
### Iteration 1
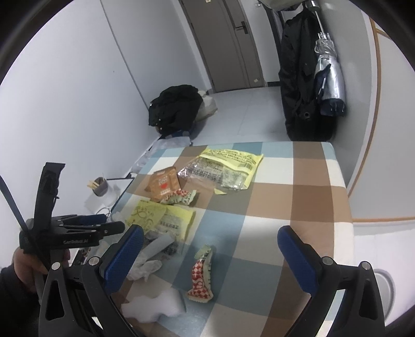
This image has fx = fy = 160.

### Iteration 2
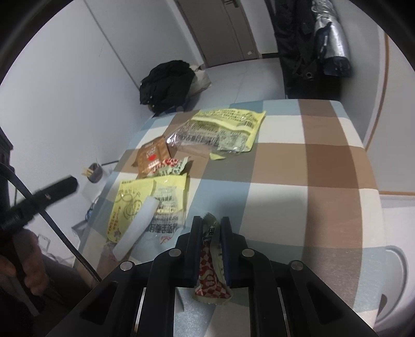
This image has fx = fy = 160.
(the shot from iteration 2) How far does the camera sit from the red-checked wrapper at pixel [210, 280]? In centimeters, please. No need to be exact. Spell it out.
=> Ten centimetres.
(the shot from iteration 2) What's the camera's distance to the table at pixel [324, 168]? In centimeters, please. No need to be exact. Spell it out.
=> Fifteen centimetres.
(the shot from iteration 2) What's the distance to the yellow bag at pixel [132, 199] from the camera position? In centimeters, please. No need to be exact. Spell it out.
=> Twenty-two centimetres.
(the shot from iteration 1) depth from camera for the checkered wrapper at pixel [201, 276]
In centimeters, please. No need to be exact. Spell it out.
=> Seventeen centimetres.
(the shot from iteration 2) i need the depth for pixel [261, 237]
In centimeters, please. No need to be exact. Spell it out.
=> Fourteen centimetres.
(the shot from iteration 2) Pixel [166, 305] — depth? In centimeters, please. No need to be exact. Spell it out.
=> Four centimetres.
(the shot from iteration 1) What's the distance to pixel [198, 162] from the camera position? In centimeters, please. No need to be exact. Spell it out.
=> Thirty-one centimetres.
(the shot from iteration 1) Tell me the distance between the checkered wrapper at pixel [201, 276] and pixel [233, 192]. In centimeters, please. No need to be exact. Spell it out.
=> Fourteen centimetres.
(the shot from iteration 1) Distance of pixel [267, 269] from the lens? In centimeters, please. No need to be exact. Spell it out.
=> Sixteen centimetres.
